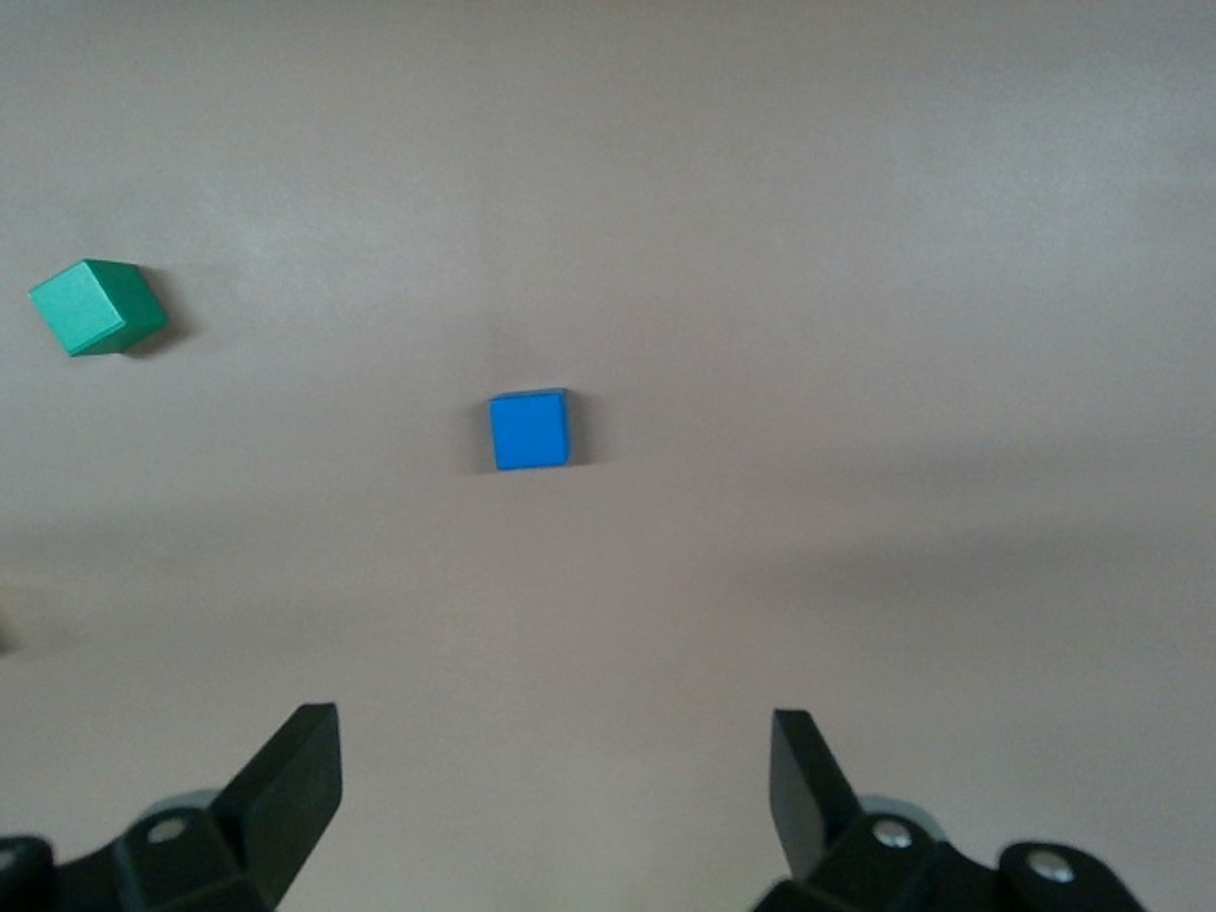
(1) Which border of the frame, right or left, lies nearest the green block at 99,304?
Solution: Left
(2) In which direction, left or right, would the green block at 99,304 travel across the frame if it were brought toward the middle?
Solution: Right
